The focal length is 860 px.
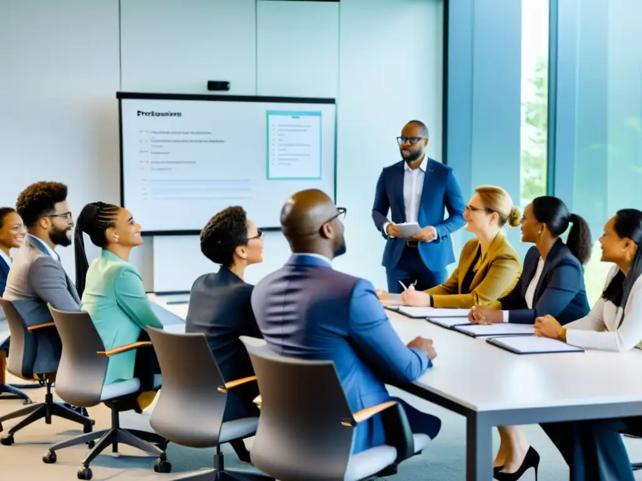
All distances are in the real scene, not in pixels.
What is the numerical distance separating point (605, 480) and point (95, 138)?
18.1 ft

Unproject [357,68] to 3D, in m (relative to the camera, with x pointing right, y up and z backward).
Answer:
(0.34, 1.60, -7.99)

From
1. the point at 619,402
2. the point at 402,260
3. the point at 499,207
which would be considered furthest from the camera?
the point at 402,260

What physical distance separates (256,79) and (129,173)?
1.43m

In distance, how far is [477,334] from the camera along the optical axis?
352 cm

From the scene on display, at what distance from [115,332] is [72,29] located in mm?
4133

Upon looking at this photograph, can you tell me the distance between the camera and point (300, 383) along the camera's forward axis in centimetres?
256

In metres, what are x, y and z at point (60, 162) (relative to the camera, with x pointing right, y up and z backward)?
(-2.22, 0.67, -7.32)

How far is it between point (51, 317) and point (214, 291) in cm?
144

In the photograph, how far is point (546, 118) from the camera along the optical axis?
7.11 metres

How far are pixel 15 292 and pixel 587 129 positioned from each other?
4364mm

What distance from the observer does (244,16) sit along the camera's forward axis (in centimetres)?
766

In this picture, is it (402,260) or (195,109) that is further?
(195,109)

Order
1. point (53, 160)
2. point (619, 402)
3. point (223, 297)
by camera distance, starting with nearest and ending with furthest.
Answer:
1. point (619, 402)
2. point (223, 297)
3. point (53, 160)

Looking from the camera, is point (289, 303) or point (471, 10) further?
point (471, 10)

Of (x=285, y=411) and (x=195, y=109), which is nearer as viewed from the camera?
(x=285, y=411)

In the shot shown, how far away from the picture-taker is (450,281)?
15.4 ft

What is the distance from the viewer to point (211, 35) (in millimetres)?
7578

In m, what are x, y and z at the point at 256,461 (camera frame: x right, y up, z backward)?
(-0.21, -0.72, -2.78)

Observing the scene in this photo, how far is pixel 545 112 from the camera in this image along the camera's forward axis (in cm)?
713

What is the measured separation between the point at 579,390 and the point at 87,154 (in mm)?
5660

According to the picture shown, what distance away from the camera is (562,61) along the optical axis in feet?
22.4

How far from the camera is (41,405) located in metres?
4.77
